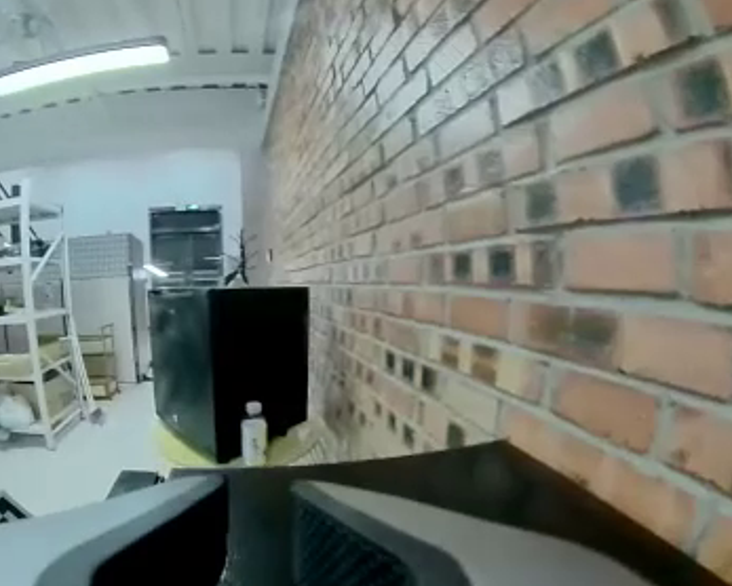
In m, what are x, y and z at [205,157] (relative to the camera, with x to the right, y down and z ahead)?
(-1.892, -1.778, 3.493)

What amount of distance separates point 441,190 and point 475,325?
0.207m

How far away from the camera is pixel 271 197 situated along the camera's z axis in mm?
2306

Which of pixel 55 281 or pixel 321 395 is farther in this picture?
pixel 55 281

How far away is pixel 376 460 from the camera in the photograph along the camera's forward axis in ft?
0.933

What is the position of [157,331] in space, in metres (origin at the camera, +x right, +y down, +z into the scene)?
(-0.649, 0.118, 0.844)

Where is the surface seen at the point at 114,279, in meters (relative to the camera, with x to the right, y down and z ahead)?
(-2.739, -0.214, 2.782)

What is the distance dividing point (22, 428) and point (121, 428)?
81.8 cm

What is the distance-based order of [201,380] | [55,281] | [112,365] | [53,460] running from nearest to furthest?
[201,380] < [53,460] < [55,281] < [112,365]

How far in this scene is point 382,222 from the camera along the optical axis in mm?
688

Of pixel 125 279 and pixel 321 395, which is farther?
pixel 125 279

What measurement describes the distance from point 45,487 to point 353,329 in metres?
2.058

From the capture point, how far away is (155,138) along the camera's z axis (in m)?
2.182

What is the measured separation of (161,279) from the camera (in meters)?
3.384

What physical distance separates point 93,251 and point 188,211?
1.274 meters

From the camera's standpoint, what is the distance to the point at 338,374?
96.2cm

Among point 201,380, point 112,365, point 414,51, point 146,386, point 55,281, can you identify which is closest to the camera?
point 414,51

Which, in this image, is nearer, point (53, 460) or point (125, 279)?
point (53, 460)

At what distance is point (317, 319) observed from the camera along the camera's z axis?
3.916 feet

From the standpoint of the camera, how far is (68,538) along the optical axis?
0.037m

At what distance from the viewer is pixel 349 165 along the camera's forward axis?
2.772ft

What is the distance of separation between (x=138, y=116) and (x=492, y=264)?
9.937 feet

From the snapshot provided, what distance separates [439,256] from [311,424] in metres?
0.777
